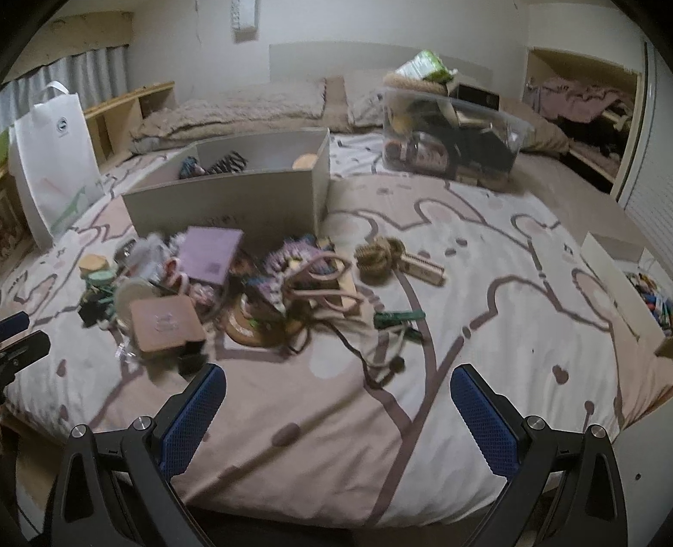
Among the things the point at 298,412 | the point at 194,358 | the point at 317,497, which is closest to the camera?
the point at 317,497

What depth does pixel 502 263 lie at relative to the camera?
13.43 inches

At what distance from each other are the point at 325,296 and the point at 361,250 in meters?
0.078

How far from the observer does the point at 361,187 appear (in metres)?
0.524

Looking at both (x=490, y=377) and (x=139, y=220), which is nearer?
(x=490, y=377)

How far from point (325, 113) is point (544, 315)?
0.949m

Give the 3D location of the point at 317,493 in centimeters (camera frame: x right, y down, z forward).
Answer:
(-1.5, 16.0, 14.5)

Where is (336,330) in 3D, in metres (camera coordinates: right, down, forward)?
(0.000, 0.057, 0.260)

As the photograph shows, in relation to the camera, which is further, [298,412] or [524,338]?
[524,338]

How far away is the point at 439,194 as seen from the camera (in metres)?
0.510

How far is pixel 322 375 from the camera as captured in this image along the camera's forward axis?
0.718 feet

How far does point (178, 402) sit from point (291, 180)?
0.889 feet

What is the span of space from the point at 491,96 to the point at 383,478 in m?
0.691

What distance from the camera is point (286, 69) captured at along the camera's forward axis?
3.399ft

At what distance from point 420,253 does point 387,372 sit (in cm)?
19.4

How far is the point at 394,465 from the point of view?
158 mm

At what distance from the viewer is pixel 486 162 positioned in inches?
20.59

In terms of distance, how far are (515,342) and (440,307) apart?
9.8 cm

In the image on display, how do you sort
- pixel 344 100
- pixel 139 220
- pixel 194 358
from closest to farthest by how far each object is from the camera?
1. pixel 194 358
2. pixel 139 220
3. pixel 344 100

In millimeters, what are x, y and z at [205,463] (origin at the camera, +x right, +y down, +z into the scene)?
(-105, 148, 151)

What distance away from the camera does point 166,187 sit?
0.970ft

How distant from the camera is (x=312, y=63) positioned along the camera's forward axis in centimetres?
101.3

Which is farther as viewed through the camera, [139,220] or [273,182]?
[139,220]
